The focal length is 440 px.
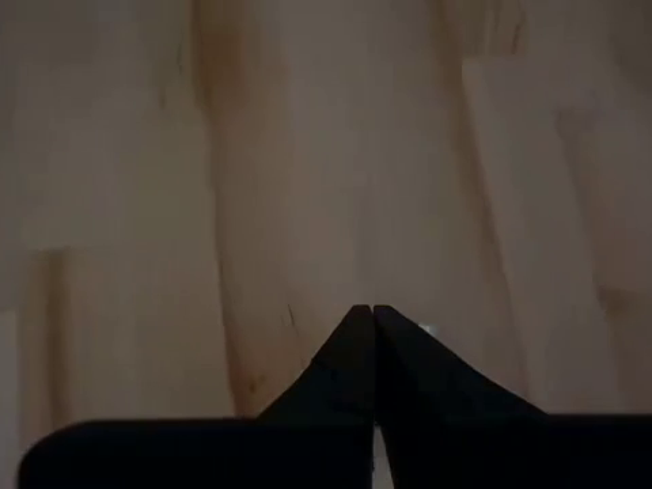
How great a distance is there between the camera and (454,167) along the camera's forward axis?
222 millimetres

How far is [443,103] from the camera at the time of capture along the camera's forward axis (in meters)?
0.229

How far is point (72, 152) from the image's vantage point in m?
0.214

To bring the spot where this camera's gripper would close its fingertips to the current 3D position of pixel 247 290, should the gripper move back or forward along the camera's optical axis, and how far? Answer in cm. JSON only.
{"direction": "forward", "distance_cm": 9.7}

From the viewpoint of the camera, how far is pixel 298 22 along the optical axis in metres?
0.234

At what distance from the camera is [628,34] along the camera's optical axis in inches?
9.56

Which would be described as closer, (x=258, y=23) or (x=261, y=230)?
(x=261, y=230)

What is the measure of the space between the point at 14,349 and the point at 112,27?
164 mm

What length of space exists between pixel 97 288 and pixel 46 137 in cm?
7.9

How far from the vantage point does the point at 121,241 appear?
207mm

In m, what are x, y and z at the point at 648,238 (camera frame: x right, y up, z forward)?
(0.165, 0.003, 0.220)

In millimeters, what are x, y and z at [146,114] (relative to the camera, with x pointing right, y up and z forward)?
(-89, 64, 220)

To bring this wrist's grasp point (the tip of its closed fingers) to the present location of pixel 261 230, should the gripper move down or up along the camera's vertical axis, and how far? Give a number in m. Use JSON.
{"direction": "up", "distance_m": 0.027}

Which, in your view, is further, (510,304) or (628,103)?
(628,103)

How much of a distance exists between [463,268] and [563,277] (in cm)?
5.0

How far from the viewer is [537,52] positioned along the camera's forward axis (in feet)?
0.780

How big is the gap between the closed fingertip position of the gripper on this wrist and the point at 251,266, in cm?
11.0

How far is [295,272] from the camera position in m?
0.208

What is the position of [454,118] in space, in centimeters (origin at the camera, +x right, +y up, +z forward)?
(6.7, 6.5, 22.7)

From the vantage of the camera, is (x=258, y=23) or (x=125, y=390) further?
(x=258, y=23)

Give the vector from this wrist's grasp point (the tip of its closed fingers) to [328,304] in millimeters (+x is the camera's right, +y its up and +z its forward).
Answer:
(-11, -8, 97)

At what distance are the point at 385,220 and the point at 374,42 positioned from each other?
3.84 inches

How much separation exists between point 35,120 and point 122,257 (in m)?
0.083

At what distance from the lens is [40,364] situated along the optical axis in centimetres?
19.5

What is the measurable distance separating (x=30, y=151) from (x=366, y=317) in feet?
0.660
